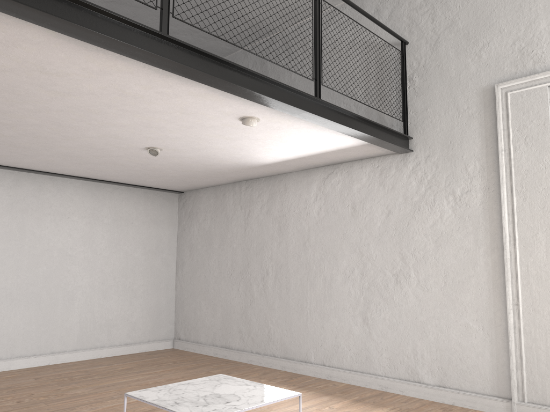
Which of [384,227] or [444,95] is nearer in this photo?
[444,95]

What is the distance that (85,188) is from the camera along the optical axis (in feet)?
21.8

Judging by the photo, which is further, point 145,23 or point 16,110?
point 145,23

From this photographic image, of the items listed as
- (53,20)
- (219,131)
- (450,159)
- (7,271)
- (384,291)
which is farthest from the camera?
(7,271)

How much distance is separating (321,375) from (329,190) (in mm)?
2132

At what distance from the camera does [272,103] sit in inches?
139

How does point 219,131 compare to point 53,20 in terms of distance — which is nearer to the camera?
point 53,20

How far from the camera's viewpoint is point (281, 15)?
6064mm

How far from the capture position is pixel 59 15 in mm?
2385

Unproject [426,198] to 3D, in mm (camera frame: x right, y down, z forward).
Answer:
(1517, -114, 4780)

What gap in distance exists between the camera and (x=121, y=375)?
5527 millimetres

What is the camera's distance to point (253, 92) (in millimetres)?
3297

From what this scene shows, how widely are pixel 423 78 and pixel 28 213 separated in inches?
198

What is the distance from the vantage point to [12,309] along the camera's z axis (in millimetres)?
5853

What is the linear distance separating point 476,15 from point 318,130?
1981 mm

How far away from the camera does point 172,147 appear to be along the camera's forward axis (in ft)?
15.9

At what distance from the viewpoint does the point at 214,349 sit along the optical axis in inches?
266

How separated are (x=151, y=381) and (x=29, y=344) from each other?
73.6 inches

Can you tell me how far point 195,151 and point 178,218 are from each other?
9.53ft

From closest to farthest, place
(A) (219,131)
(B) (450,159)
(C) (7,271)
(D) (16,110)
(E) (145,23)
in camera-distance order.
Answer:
1. (D) (16,110)
2. (A) (219,131)
3. (B) (450,159)
4. (C) (7,271)
5. (E) (145,23)

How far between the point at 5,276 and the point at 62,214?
104 centimetres

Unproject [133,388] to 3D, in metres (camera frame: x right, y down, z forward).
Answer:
(-1.46, 1.84, 4.91)

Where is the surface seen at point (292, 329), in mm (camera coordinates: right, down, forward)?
(214, 1464, 5827)
